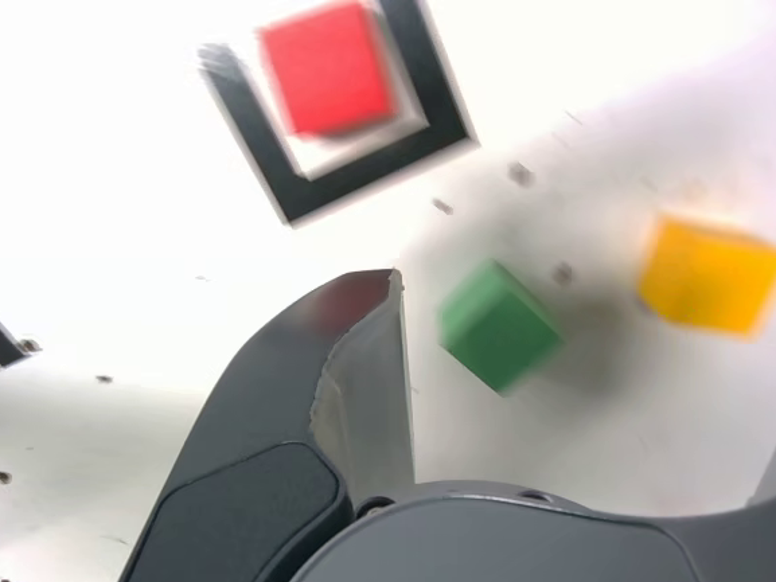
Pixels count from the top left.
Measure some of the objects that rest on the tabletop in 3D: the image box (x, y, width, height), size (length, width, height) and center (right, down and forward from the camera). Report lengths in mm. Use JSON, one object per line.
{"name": "green cube", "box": [441, 262, 120, 129], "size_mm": [42, 41, 41], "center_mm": [51, 13, 251]}

